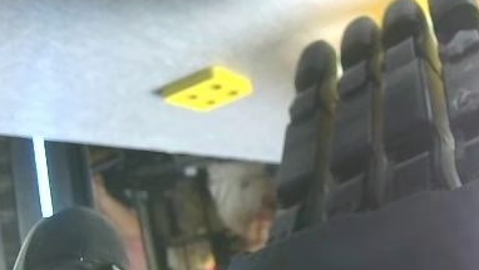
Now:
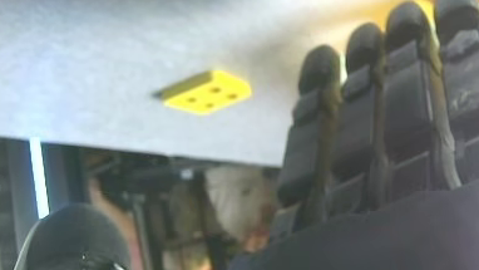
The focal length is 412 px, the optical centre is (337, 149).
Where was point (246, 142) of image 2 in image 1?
[248, 139]
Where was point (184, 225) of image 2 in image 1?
[188, 222]
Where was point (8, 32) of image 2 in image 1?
[6, 29]
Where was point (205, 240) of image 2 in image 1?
[208, 236]
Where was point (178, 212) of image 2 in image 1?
[182, 209]
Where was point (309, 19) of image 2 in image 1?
[309, 15]
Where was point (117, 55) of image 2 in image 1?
[116, 53]
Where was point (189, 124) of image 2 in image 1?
[191, 122]
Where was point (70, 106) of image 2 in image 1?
[71, 103]
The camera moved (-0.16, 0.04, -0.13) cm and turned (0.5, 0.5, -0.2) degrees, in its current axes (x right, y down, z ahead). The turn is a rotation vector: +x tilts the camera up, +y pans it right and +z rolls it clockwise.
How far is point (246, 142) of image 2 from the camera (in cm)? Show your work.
Match in image 1: (248, 139)
Lens distortion: small
Without the rotation = (248, 139) rotated by (-0.5, -0.5, 0.2) degrees = (244, 142)
Shift in x = 244 - 246 = -2 px, too small to triangulate
Depth by eye ≈ 42.6 cm
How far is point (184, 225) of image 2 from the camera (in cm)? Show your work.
Match in image 1: (188, 222)
Lens distortion: small
Without the rotation = (188, 222) rotated by (-0.5, -0.5, 0.2) degrees = (183, 225)
Shift in x = 183 - 184 = -1 px, too small to triangulate
Depth by eye ≈ 151.8 cm
